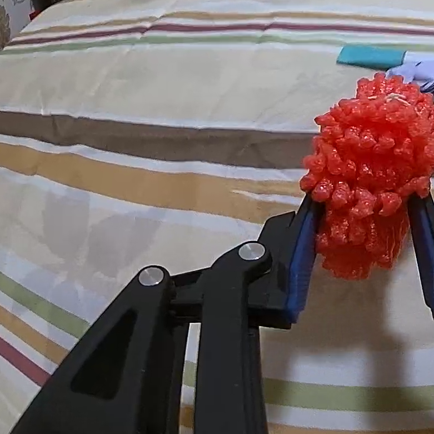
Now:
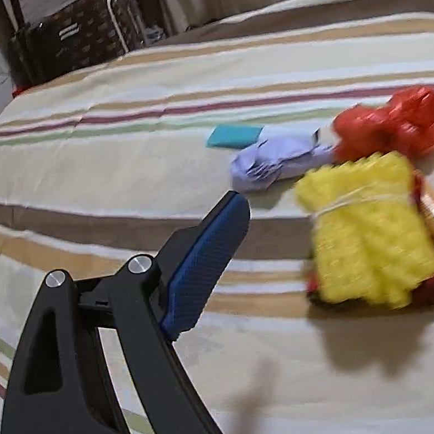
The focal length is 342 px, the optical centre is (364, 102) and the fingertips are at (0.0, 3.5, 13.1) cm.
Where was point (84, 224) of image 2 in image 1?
[176, 138]
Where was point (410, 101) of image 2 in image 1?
out of view
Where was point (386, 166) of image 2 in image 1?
out of view
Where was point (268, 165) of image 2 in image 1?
out of view
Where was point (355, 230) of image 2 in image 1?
out of view
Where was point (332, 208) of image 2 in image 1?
out of view
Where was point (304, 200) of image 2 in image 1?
out of view
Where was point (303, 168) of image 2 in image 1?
out of view
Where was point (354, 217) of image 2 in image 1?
out of view
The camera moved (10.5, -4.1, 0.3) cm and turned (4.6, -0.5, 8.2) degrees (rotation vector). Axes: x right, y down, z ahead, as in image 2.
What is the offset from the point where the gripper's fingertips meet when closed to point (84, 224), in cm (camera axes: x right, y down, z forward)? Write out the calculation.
Same point in image 1: (176, 138)
Lens distortion: too large to triangulate
Depth by eye ≈ 18.2 cm
Right of the camera ≈ -21.4 cm
Down from the camera ≈ 9.4 cm
From the fingertips = (right, down, depth) − fingertips = (-21.4, 9.4, 18.2) − (0.0, 3.5, 13.1) = (-21.4, 5.9, 5.1) cm
Would the fingertips close on that exact spot? no
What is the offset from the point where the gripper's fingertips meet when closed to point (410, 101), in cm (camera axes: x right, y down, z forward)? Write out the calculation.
Same point in image 1: out of view, so can't triangulate
Depth by eye ≈ 21.9 cm
Right of the camera = (x − centre x) × depth ÷ focal length = (410 − 364) × 21.9 ÷ 342 = 2.9 cm
Down from the camera = (y − centre y) × depth ÷ focal length = (101 − 102) × 21.9 ÷ 342 = -0.1 cm
From the fingertips = (right, down, depth) − fingertips = (2.9, -0.1, 21.9) − (0.0, 3.5, 13.1) = (2.9, -3.6, 8.8) cm
Would the fingertips close on that exact spot? no
